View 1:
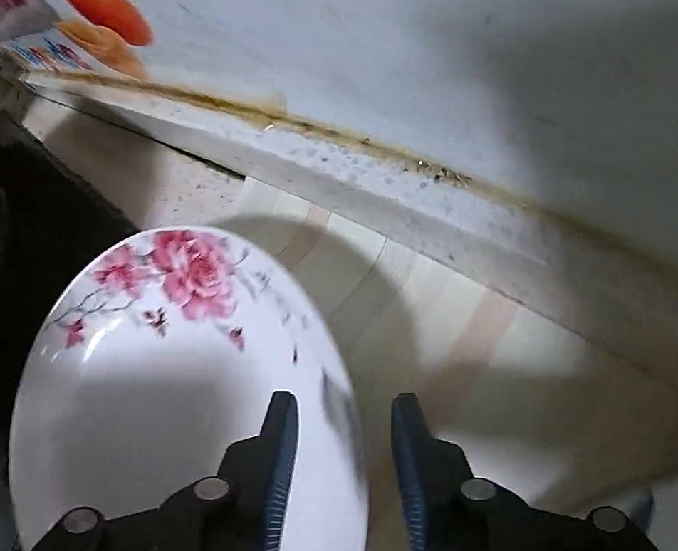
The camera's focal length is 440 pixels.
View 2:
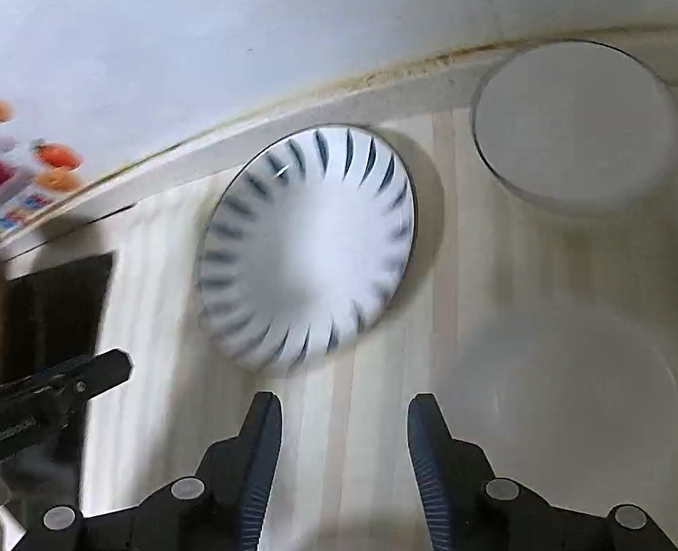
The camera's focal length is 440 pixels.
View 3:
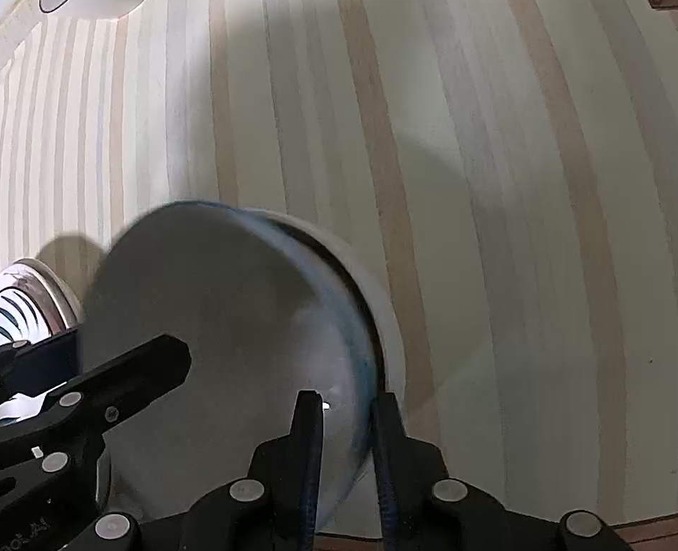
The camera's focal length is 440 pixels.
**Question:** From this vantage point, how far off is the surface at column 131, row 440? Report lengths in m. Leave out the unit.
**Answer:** 0.148

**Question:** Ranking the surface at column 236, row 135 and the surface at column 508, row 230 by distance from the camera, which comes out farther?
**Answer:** surface at column 236, row 135

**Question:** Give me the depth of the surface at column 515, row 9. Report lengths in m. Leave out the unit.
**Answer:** 0.163

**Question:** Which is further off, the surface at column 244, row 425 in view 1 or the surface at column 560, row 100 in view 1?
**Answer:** surface at column 244, row 425 in view 1

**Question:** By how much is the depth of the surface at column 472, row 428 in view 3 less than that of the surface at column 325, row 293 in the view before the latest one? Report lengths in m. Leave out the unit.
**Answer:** 0.131

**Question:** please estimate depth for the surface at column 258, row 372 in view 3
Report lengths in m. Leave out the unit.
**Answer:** 0.163

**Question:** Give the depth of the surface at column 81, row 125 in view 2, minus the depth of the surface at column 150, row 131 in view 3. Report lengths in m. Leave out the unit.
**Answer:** 0.087

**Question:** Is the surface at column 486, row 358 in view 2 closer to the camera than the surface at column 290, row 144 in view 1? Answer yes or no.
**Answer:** no

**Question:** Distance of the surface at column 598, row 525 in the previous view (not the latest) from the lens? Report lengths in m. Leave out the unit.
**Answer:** 0.063

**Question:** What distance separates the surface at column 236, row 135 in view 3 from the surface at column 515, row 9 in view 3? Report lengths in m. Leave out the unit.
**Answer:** 0.153

